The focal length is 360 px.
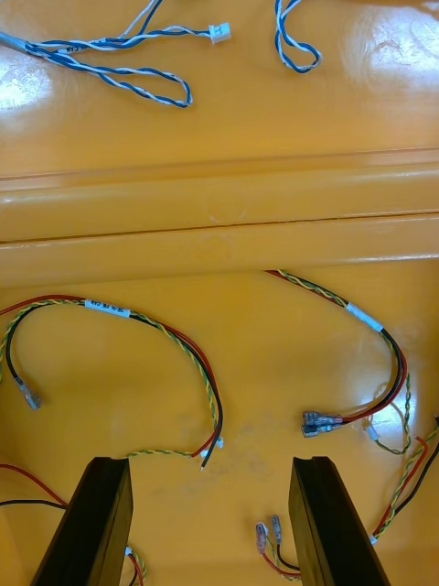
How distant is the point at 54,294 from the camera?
184mm

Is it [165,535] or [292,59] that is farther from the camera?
[165,535]

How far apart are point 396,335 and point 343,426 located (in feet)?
0.21

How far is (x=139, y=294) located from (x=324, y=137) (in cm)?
11.5

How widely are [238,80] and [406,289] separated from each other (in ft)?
0.43

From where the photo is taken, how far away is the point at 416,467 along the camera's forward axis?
22.5 centimetres

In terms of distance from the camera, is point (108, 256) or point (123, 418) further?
point (123, 418)

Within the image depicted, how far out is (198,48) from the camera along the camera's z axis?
150 millimetres

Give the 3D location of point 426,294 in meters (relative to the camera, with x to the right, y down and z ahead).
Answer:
(0.113, 0.001, 0.188)

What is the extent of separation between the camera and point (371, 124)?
0.528ft

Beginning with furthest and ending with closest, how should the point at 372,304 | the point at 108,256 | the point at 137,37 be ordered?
the point at 372,304 > the point at 137,37 > the point at 108,256

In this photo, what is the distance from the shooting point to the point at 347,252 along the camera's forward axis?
11.5 centimetres

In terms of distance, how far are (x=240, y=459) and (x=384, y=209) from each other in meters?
0.17

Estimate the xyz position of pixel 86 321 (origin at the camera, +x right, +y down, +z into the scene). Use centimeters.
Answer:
(-6.6, 1.5, 19.0)

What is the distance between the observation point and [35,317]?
18.9cm

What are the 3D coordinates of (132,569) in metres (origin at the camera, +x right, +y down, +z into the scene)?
(-0.056, 0.195, 0.251)

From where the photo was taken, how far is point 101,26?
14.7cm

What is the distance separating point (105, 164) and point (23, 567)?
279mm

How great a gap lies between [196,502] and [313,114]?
0.766 feet

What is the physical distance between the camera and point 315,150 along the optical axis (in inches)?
6.48

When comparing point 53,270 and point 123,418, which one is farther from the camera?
point 123,418

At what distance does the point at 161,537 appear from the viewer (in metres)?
0.24

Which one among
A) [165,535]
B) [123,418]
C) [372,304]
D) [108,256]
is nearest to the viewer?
[108,256]
